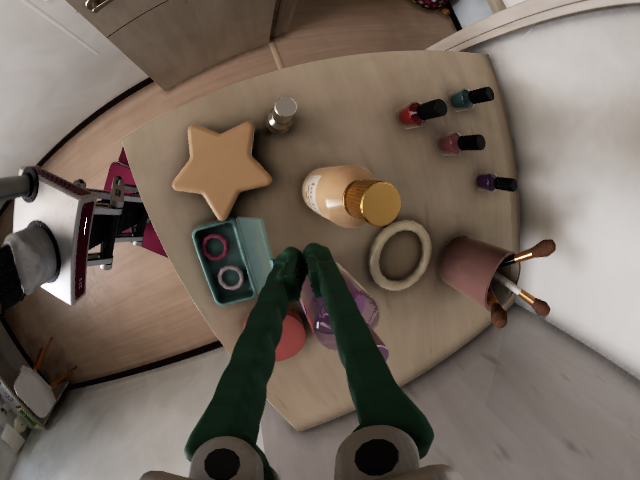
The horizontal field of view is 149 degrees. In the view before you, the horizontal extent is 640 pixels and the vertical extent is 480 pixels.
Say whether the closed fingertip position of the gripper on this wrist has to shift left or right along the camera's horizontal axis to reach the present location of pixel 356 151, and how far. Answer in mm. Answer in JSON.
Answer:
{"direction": "right", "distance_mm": 46}

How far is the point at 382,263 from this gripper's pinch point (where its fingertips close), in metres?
0.121

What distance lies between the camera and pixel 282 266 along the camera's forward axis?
15.3cm

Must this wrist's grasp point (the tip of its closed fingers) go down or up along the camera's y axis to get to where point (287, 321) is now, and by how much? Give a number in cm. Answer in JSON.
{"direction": "down", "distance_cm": 6.3}

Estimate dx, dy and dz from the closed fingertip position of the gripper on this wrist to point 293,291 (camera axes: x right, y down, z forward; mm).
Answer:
(-4, 14, -34)

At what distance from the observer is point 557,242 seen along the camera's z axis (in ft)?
0.835

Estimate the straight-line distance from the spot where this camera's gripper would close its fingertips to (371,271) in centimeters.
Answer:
10.5

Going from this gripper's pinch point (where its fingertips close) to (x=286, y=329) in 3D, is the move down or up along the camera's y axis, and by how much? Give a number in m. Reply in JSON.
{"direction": "down", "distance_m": 0.072}

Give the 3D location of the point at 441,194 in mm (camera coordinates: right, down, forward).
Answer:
(144, -54, 261)

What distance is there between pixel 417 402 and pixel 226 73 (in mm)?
1749

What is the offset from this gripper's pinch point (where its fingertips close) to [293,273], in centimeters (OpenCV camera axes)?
(-0.4, 0.3, -3.5)

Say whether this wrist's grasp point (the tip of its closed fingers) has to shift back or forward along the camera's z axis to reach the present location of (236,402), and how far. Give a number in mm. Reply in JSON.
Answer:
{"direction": "back", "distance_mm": 115}

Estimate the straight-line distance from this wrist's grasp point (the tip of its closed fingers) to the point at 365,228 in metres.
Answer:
0.097

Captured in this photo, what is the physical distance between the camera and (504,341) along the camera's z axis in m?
0.322

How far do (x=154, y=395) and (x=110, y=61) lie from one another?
81.57 inches

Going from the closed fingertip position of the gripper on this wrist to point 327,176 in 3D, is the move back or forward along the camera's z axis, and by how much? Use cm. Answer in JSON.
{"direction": "back", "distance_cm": 1.8}

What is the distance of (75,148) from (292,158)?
196.2 cm

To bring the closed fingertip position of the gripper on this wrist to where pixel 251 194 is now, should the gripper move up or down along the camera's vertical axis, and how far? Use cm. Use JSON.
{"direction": "up", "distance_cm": 5.7}

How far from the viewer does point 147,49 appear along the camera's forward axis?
65.3 centimetres

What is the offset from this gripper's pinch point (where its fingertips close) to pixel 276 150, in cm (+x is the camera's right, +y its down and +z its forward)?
(-2.8, -9.5, 3.2)
